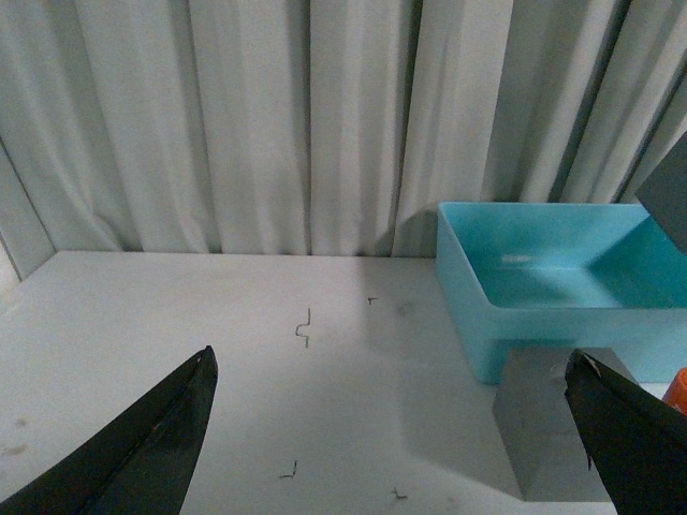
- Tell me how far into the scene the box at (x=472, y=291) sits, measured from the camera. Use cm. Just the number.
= 42.7
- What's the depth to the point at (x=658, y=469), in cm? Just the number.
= 7.4
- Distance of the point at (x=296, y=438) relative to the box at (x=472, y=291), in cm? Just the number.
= 21.9
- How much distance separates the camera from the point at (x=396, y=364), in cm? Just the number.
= 46.5
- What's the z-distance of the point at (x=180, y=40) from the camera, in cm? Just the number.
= 48.8
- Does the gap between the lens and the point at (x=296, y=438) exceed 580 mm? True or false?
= False
